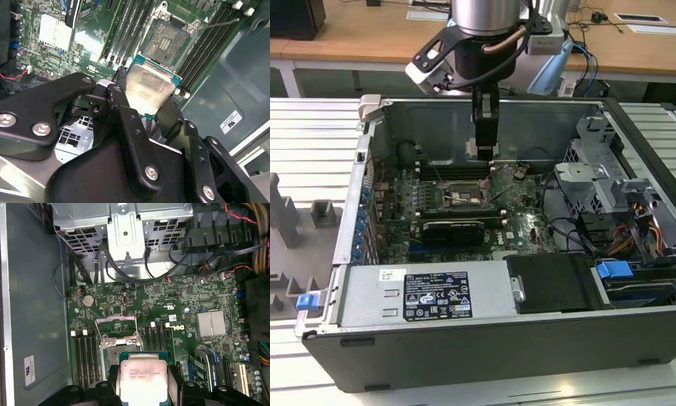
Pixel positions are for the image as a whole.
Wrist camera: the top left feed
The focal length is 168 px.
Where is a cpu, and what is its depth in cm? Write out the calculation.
Pixel: (148, 88)
Endpoints: (126, 76), (166, 99)
Size in the image = √((166 - 126)² + (99 - 76)²) = 46 px
Physical size ≈ 4.1 cm
Distance = focal length × physical size / size in the image = 168 × 4.1 / 46 = 15.0 cm
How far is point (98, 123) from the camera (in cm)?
10.6
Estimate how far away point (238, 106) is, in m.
0.205
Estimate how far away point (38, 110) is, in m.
0.066
